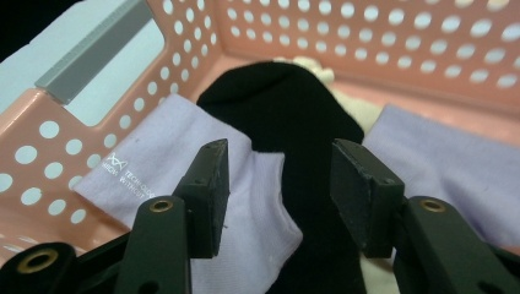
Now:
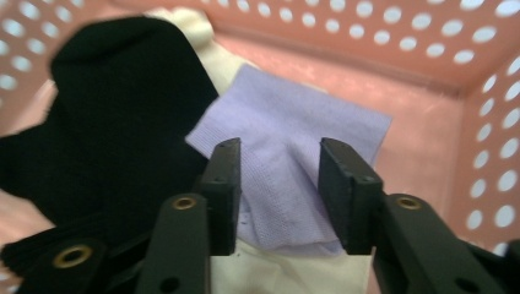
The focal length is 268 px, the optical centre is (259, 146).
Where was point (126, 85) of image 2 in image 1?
[271, 121]
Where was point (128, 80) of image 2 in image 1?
[272, 117]
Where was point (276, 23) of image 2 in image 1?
[393, 70]
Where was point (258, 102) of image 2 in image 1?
[406, 138]
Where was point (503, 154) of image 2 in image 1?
out of view
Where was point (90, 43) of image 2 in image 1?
[234, 85]
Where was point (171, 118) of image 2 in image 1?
[318, 152]
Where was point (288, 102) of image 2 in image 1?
[438, 139]
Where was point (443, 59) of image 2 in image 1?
out of view
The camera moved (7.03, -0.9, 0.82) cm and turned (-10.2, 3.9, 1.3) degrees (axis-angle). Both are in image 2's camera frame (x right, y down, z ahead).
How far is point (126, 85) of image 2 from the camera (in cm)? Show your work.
Same point in image 1: (271, 121)
Lens distortion: small
With the camera's turn undone = (271, 121) rotated by (10.2, -3.9, -1.3) degrees = (252, 71)
Parallax in x = 252 − 126 = 126 px
Pixels from centre = 252 − 259 = -7 px
Depth = (focal length × move right − pixels from centre × move ahead) ÷ parallax = (268 × 7.03 − (-7) × 0.82) ÷ 126 = (1884.04 − (-5.74)) ÷ 126 = 1889.78 ÷ 126 = 15.0 cm
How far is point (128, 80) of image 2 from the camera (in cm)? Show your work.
Same point in image 1: (272, 117)
Lens distortion: small
With the camera's turn undone = (272, 117) rotated by (10.2, -3.9, -1.3) degrees = (253, 67)
Parallax in x = 253 − 128 = 125 px
Pixels from centre = 253 − 259 = -6 px
Depth = (focal length × move right − pixels from centre × move ahead) ÷ parallax = (268 × 7.03 − (-6) × 0.82) ÷ 125 = (1884.04 − (-4.92)) ÷ 125 = 1888.96 ÷ 125 = 15.1 cm
